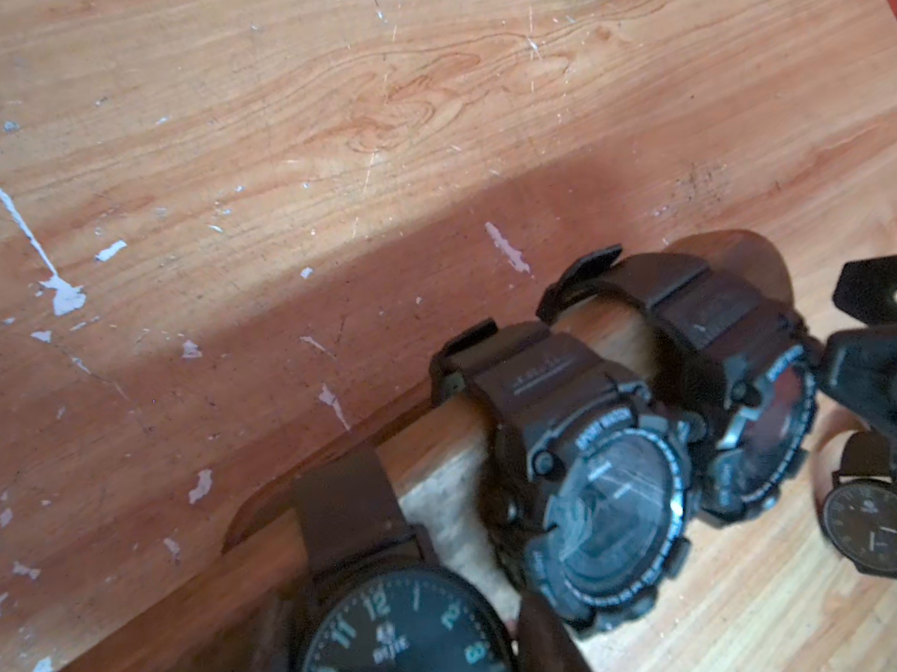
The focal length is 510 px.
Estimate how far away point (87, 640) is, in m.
0.158
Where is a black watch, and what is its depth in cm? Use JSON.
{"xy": [581, 509], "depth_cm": 10.8}
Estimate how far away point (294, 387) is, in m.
0.191
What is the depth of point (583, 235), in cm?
24.5
